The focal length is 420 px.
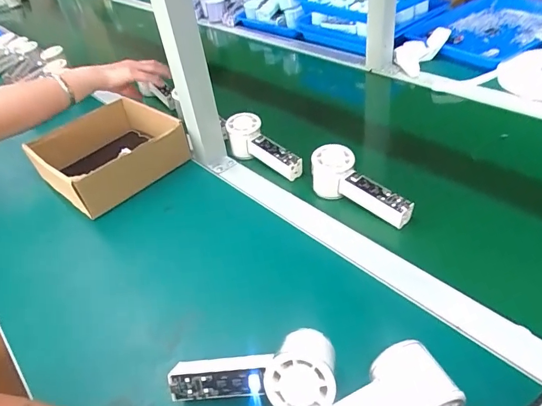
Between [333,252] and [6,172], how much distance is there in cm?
61.7

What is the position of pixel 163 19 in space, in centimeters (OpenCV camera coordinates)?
(-14.4, -24.7, 56.5)

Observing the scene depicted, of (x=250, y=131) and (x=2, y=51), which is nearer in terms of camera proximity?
(x=250, y=131)

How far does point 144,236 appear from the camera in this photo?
0.766 m

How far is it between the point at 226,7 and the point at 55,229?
89.6cm

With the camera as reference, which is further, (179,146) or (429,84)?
(429,84)

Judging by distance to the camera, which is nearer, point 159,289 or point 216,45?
point 159,289

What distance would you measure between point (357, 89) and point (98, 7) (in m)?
1.967

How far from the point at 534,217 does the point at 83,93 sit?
3.059ft

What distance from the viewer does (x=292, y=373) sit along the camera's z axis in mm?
346

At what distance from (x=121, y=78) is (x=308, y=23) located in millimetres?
526

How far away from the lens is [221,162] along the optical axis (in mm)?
705

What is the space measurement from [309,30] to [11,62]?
0.894 metres

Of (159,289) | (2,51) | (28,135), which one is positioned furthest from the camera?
(2,51)

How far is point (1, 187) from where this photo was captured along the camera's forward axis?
0.782 metres

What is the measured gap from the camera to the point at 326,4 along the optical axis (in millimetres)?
1036

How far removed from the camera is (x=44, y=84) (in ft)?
2.450

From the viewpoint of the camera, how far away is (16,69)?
4.005 ft

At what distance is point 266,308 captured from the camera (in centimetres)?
70.8

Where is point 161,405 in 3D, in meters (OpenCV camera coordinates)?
(-0.105, 0.194, 0.403)

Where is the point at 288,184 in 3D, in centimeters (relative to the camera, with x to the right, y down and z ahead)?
(2.6, -2.9, 64.5)

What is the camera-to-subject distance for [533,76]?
0.794 metres

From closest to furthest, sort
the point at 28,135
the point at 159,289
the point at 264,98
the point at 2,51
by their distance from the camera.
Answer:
1. the point at 28,135
2. the point at 159,289
3. the point at 264,98
4. the point at 2,51
